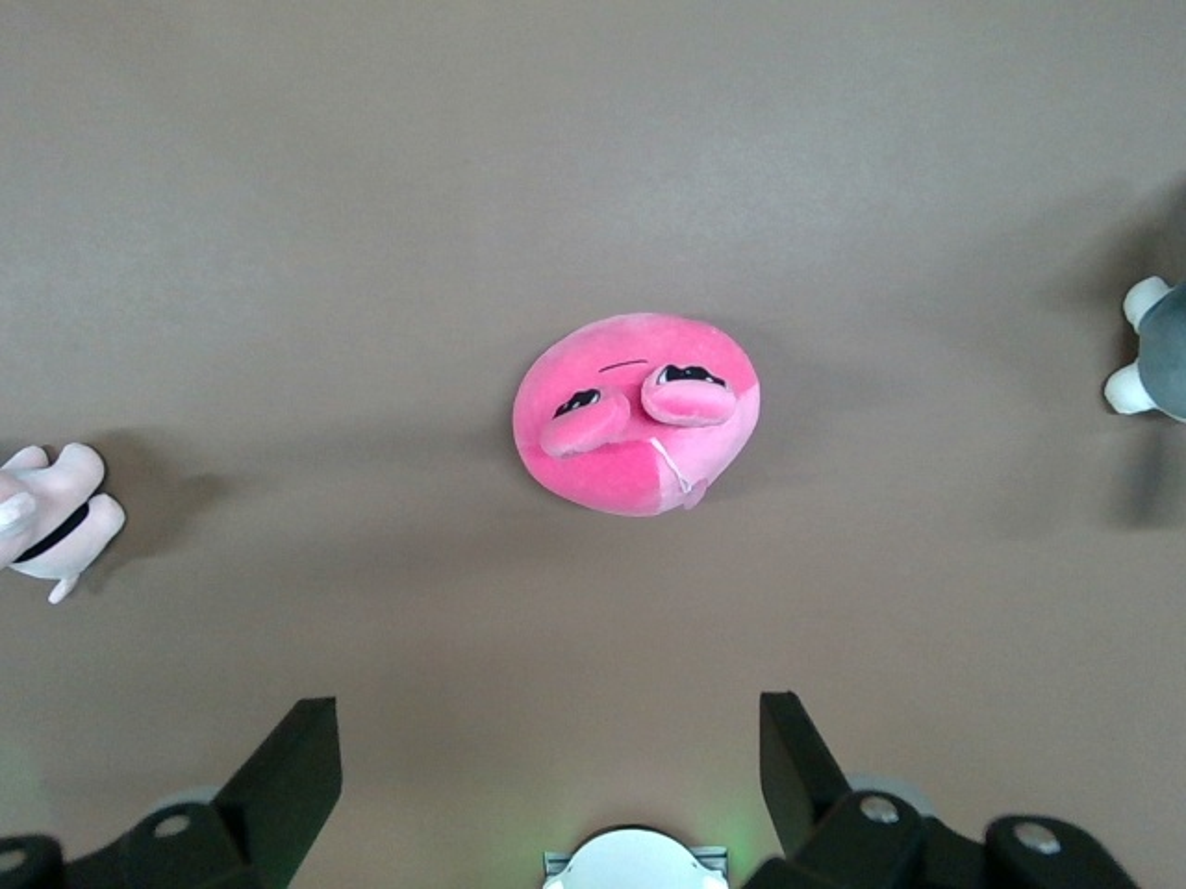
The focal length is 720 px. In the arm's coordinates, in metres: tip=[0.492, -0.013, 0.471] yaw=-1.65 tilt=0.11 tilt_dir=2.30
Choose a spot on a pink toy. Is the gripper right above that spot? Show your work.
Pink toy: at (636, 408)
Where the gripper would land: (614, 442)
Offset right in the image ≈ 0.015 m
Offset up in the image ≈ 0.023 m
Image right, in the arm's axes = (cos(yaw), sin(yaw)) = (cos(-1.65), sin(-1.65)) = (-0.079, -0.997)
Image up, in the arm's axes = (-sin(yaw), cos(yaw)) = (0.997, -0.079)
Move = offset right × image right + offset up × image up = 0.015 × (-0.079, -0.997) + 0.023 × (0.997, -0.079) = (0.022, -0.017) m
Target = tip + move = (0.492, -0.013) + (0.022, -0.017) = (0.514, -0.030) m
Length of the move = √(0.022² + (-0.017)²) = 0.028 m
Lined up (within 0.02 m)? 0.028 ≥ 0.02, so no
